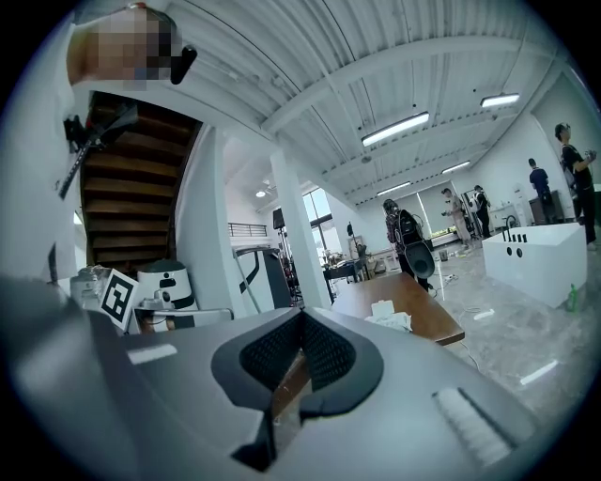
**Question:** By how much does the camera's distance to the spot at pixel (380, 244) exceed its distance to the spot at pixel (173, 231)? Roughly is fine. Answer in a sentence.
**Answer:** That's about 3.6 m.

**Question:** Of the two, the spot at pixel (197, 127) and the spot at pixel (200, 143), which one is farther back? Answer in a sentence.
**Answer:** It would be the spot at pixel (200, 143).

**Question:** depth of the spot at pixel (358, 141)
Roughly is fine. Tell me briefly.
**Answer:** Somewhere near 2.1 m.

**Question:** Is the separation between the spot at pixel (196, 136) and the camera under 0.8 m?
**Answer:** No

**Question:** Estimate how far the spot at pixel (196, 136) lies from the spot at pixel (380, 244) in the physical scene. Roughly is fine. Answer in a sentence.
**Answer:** My estimate is 6.5 m.

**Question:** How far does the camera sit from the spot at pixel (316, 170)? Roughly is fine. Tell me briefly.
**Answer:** Roughly 3.0 m from the viewpoint.

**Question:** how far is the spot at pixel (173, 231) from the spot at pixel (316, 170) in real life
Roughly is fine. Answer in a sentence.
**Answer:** It comes to 3.1 m.

